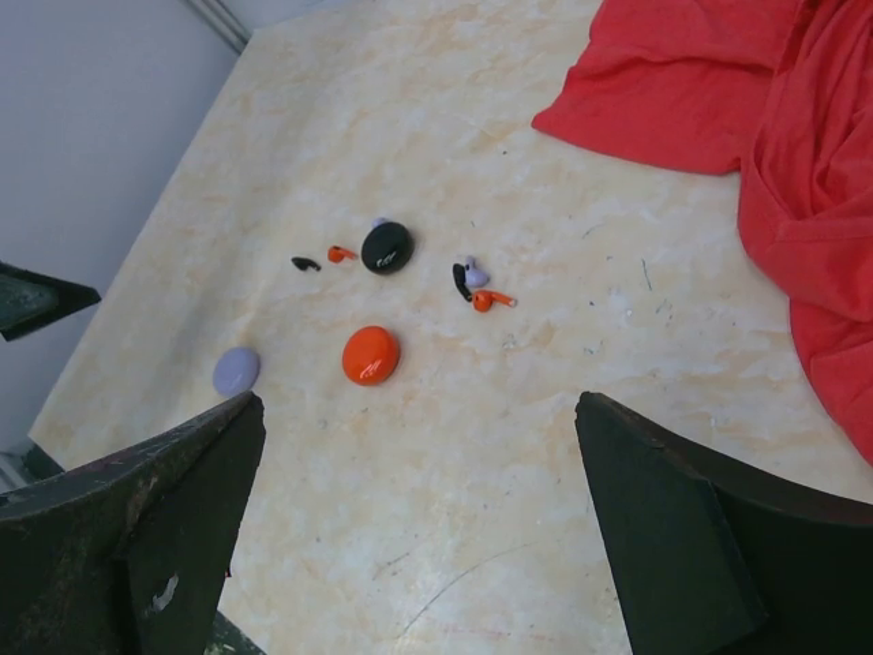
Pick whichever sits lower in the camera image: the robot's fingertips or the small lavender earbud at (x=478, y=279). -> The robot's fingertips.
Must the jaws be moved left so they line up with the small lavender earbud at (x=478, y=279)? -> No.
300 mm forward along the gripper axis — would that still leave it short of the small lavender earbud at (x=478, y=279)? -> No.
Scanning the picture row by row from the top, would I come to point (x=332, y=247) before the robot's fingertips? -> Yes.
